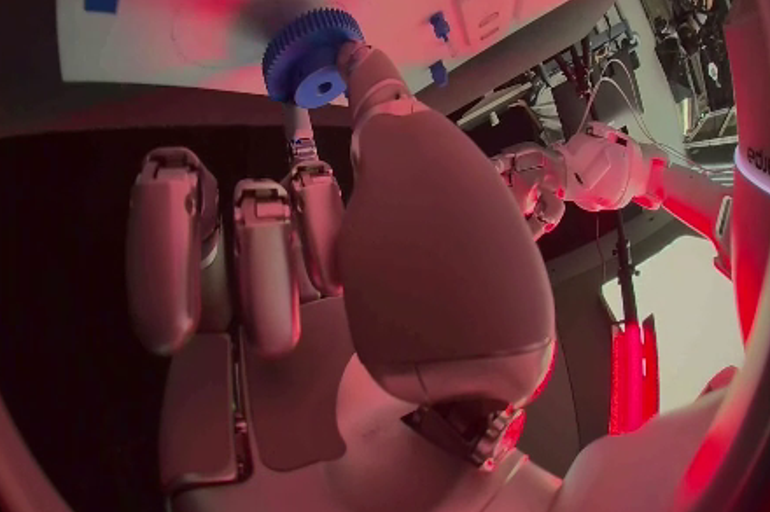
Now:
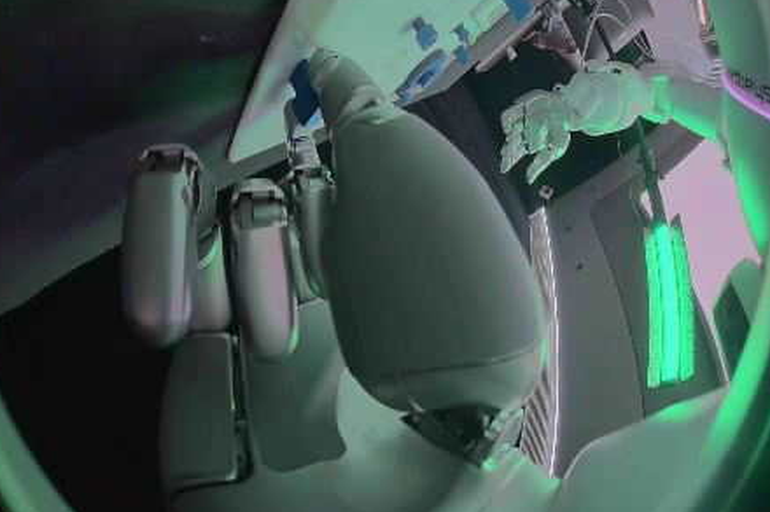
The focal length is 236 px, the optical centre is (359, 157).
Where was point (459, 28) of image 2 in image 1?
[436, 16]
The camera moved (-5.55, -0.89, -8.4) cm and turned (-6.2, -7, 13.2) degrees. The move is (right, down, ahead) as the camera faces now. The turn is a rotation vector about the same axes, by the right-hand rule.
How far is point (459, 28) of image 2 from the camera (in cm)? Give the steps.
Match in image 1: (436, 16)
Lens distortion: too large to triangulate
Depth ≈ 24.3 cm
